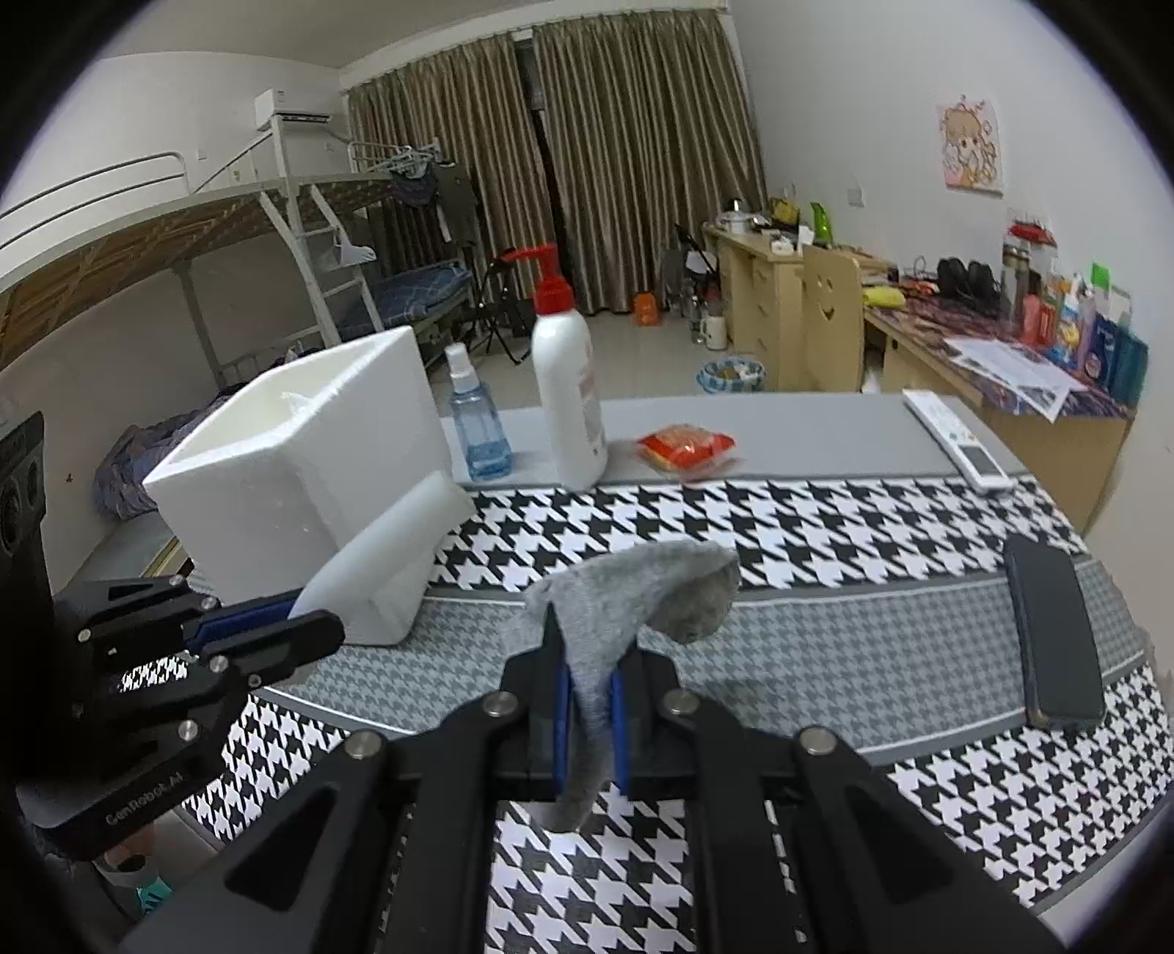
Operator: Horizontally speaking, is the remote at x=954, y=441 between the blue spray bottle at x=478, y=426 and the left edge of the image?
Robot: No
Operator: If the image is split into two equal columns numbered 0 and 1 from the left, which holds the foam strip at x=397, y=536, column 0 or column 1?
Robot: Column 0
Operator: Which of the image's two halves, right or left, should you print if you want the remote at x=954, y=441 out of the print?
Robot: Left
